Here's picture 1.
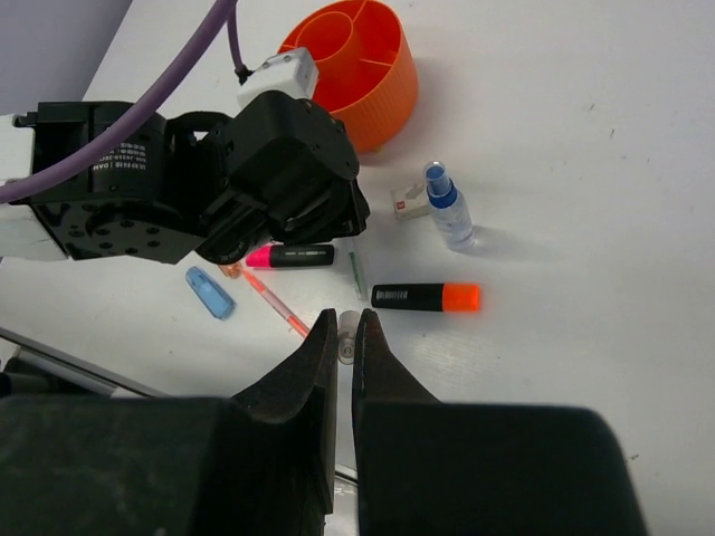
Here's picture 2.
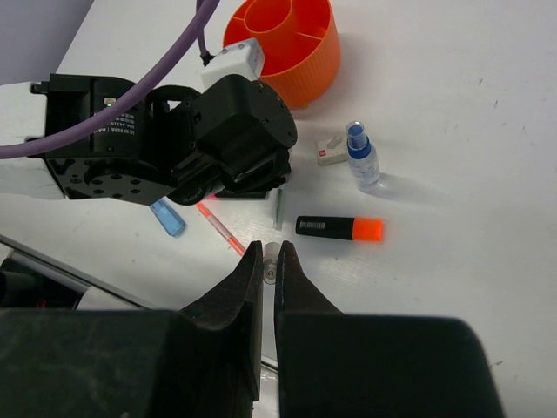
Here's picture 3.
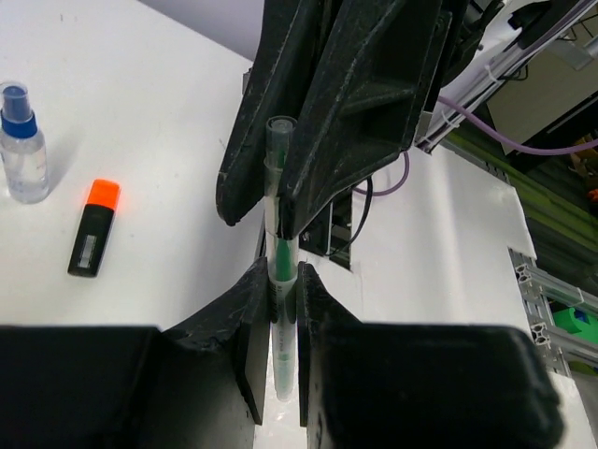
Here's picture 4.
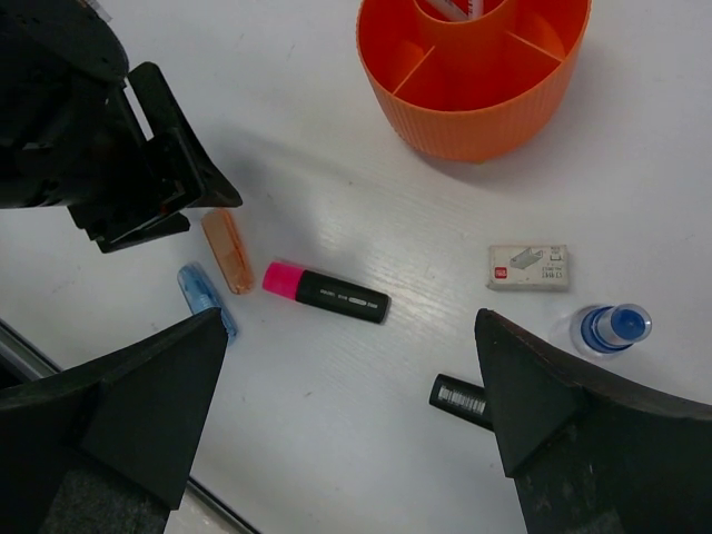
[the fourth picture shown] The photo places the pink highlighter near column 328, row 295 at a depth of 347 millimetres.
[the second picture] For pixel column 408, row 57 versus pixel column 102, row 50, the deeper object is pixel column 102, row 50.
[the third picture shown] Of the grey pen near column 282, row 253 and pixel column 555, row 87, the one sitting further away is pixel column 555, row 87.
